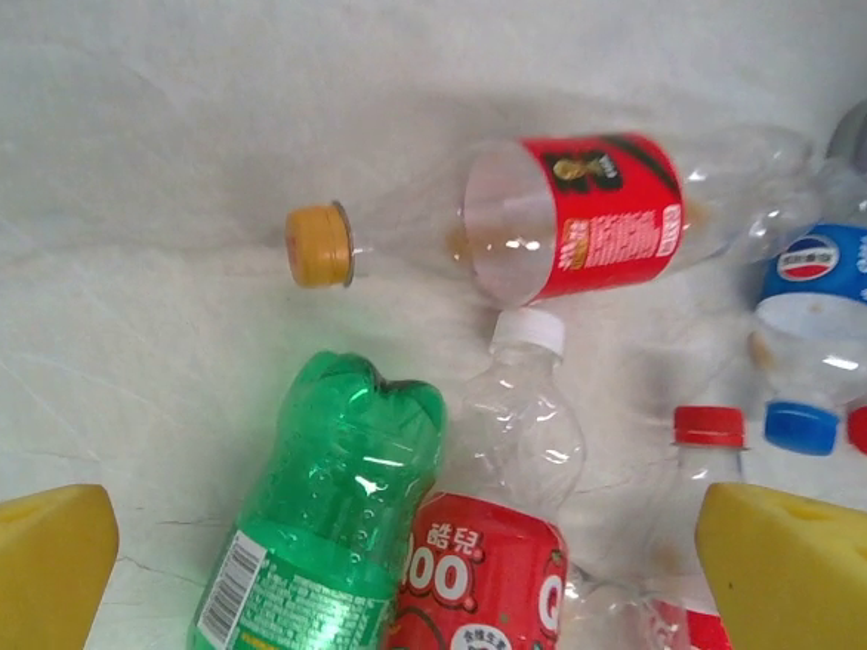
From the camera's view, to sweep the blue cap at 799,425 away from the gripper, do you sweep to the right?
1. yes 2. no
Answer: 1.
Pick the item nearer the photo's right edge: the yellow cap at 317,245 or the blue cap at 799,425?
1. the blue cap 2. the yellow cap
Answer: 1.
